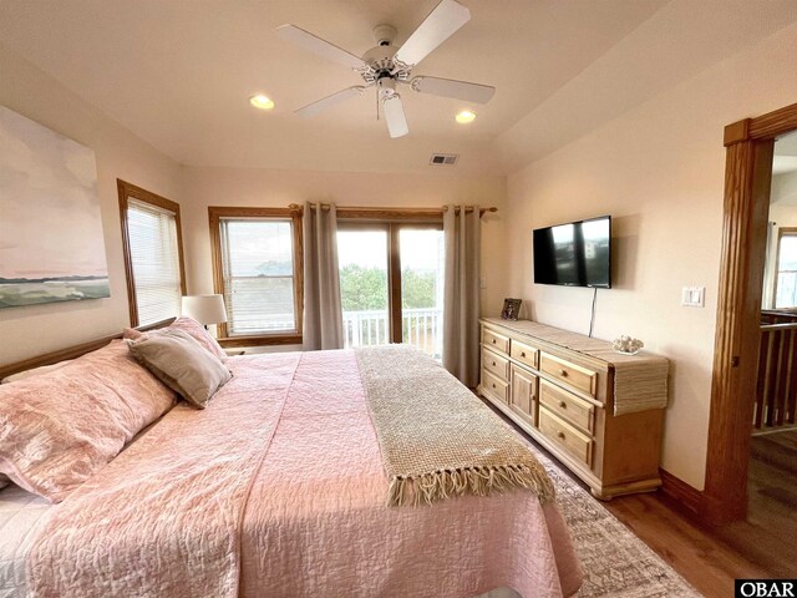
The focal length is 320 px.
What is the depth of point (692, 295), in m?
1.915
